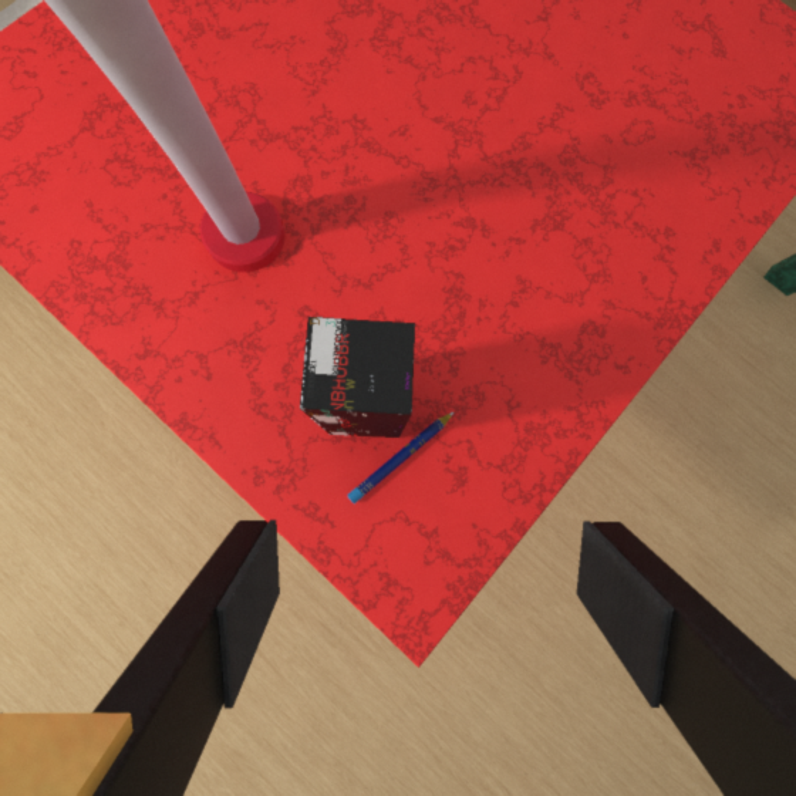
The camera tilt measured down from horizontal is 79 deg.
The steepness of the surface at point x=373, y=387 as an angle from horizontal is 0 deg.
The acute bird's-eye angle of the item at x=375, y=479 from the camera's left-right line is 40 deg.
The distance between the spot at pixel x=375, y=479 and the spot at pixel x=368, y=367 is 183 mm.
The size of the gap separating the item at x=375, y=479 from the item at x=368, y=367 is 10 mm.
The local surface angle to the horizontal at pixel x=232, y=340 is 0 deg.
